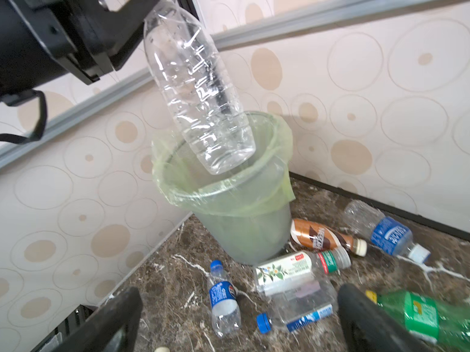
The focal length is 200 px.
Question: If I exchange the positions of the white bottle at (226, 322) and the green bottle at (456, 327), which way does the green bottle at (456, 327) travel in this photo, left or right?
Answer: left

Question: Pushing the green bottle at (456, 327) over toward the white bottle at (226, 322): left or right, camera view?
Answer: left

